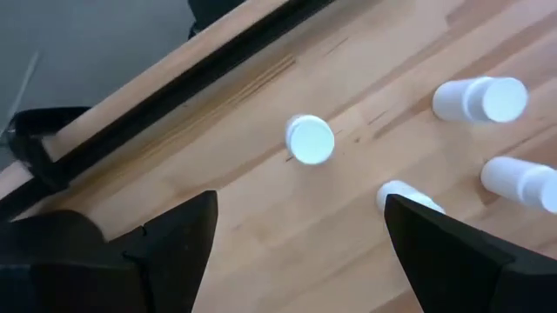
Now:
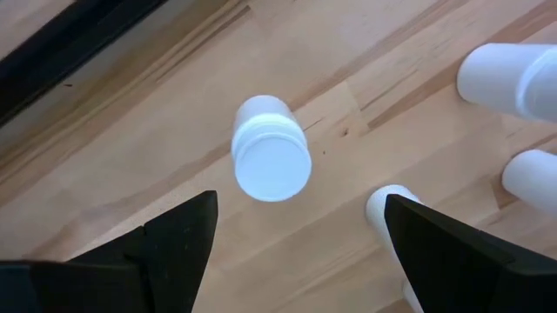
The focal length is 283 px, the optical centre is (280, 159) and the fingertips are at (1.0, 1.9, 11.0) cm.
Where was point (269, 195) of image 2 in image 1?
[310, 158]
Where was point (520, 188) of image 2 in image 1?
[498, 187]
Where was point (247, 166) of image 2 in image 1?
[298, 139]
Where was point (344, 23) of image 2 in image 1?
[354, 70]
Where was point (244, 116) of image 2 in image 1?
[292, 120]
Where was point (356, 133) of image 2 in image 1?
[365, 141]
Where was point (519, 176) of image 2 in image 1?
[495, 177]
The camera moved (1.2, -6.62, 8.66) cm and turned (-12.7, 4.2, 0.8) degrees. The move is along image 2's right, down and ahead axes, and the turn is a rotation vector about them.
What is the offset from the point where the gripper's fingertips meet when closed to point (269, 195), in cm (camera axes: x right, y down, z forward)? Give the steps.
Match in image 1: (310, 158)
Lens distortion: small
Corrected for the turn = (310, 158) rotated by (12.7, -4.2, -0.8) degrees = (289, 94)
Shift in y = 94 − 195 = -101 px
Pixels from centre = 94 − 159 = -65 px
Depth = (focal length × move down − pixels from centre × move ahead) ÷ shift = (283 × (-6.62) − (-65) × 8.66) ÷ (-101) = (-1873.46 − (-562.9)) ÷ (-101) = -1310.56 ÷ (-101) = 13.0 cm
Right of the camera = (x − centre x) × depth ÷ focal length = (269 − 280) × 13.0 ÷ 283 = -0.5 cm
Down from the camera = (y − centre y) × depth ÷ focal length = (195 − 159) × 13.0 ÷ 283 = 1.7 cm
From the fingertips = (right, down, depth) − fingertips = (-0.5, 1.7, 13.0) − (1.0, 1.9, 11.0) = (-1.5, -0.2, 2.0) cm
If I closed now, would that point be between the fingertips? no
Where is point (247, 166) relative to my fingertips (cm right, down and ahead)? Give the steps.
Match in image 1: (298, 139)
Lens distortion: small
Corrected for the turn = (298, 139) rotated by (12.7, -4.2, -0.8) degrees = (277, 74)
Shift in y = 74 − 166 = -92 px
Pixels from centre = 74 − 159 = -85 px
Depth = (focal length × move down − pixels from centre × move ahead) ÷ shift = (283 × (-6.62) − (-85) × 8.66) ÷ (-92) = (-1873.46 − (-736.1)) ÷ (-92) = -1137.36 ÷ (-92) = 12.4 cm
Right of the camera = (x − centre x) × depth ÷ focal length = (247 − 280) × 12.4 ÷ 283 = -1.4 cm
Down from the camera = (y − centre y) × depth ÷ focal length = (166 − 159) × 12.4 ÷ 283 = 0.3 cm
From the fingertips = (right, down, depth) − fingertips = (-1.4, 0.3, 12.4) − (1.0, 1.9, 11.0) = (-2.4, -1.6, 1.4) cm
If I closed now, would that point be between the fingertips? no
